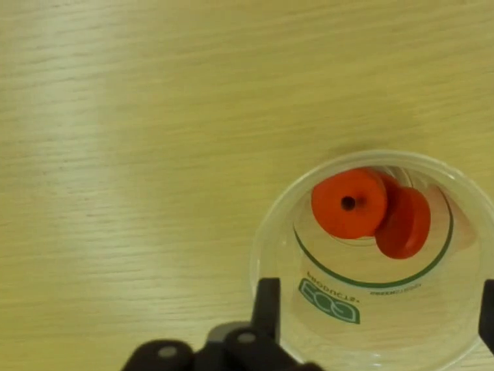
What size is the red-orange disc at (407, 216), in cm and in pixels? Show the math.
Physical span ≈ 3.6 cm
Edge pixels: (392, 257), (418, 191)
Apparent span = √((418 − 392)² + (257 − 191)²) = 71 px
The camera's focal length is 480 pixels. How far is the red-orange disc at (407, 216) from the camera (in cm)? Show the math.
Depth = focal length × physical span / apparent span = 480 × 3.6 / 71 = 24.3 cm
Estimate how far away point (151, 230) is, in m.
0.291
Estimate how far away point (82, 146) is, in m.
0.273
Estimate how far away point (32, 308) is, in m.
0.317
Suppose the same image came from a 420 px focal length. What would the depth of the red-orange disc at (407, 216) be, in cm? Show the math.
Depth = focal length × physical span / apparent span = 420 × 3.6 / 71 = 21.3 cm
